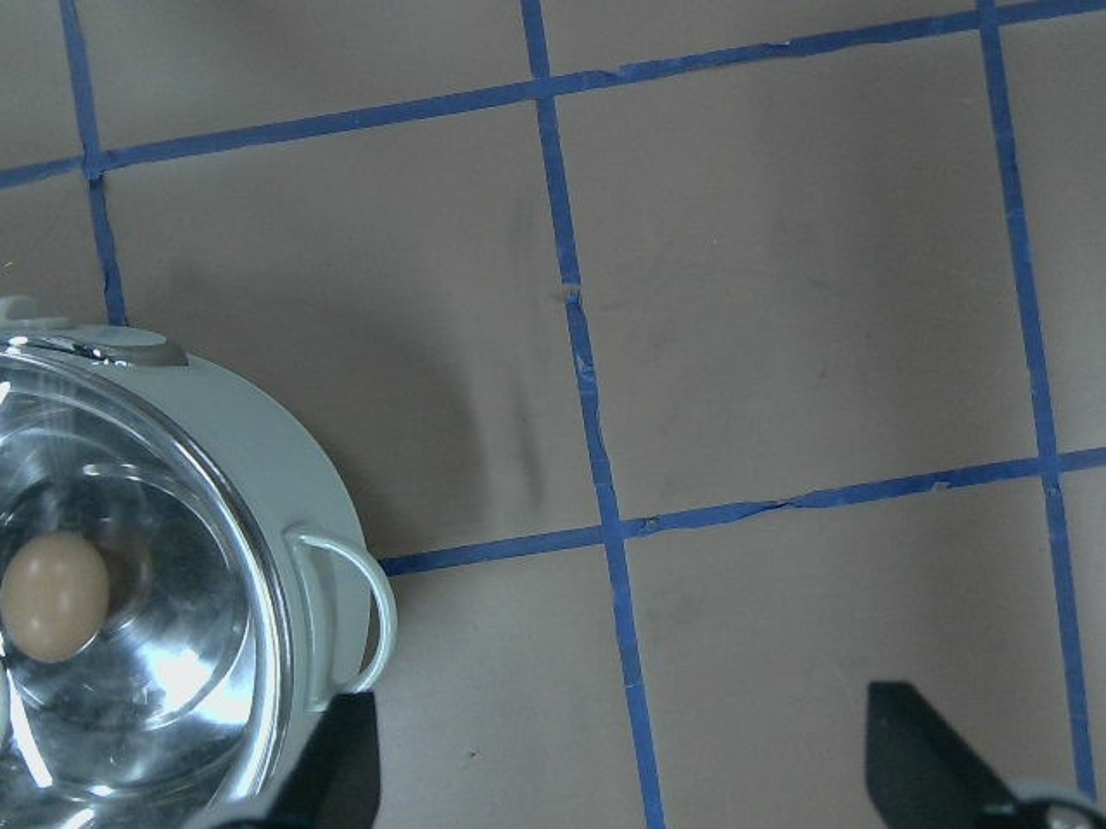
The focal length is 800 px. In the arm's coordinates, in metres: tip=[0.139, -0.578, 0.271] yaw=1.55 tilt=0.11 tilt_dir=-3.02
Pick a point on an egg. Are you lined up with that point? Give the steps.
Egg: at (56, 588)
Where the gripper would land: (590, 531)
Offset right in the picture ≈ -0.239 m
Offset up in the picture ≈ -0.012 m
Picture right, in the arm's axes = (cos(yaw), sin(yaw)) = (cos(1.55), sin(1.55)) = (0.021, 1.000)
Picture up, in the arm's axes = (-sin(yaw), cos(yaw)) = (-1.000, 0.021)
Move = offset right * picture right + offset up * picture up = -0.239 * (0.021, 1.000) + (-0.012) * (-1.000, 0.021) = (0.007, -0.239) m
Goal = tip + move = (0.139, -0.578) + (0.007, -0.239) = (0.146, -0.817) m
Distance to move = sqrt(0.007^2 + (-0.239)^2) = 0.239 m
Lined up (within 0.02 m)? 0.239 >= 0.02, so no
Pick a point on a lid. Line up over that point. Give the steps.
Lid: at (140, 657)
Where the gripper would land: (590, 531)
Offset right in the picture ≈ -0.219 m
Offset up in the picture ≈ -0.053 m
Picture right, in the arm's axes = (cos(yaw), sin(yaw)) = (cos(1.55), sin(1.55)) = (0.021, 1.000)
Picture up, in the arm's axes = (-sin(yaw), cos(yaw)) = (-1.000, 0.021)
Move = offset right * picture right + offset up * picture up = -0.219 * (0.021, 1.000) + (-0.053) * (-1.000, 0.021) = (0.048, -0.220) m
Goal = tip + move = (0.139, -0.578) + (0.048, -0.220) = (0.187, -0.798) m
Distance to move = sqrt(0.048^2 + (-0.220)^2) = 0.225 m
Lined up already (within 0.02 m)? 0.225 >= 0.02, so no
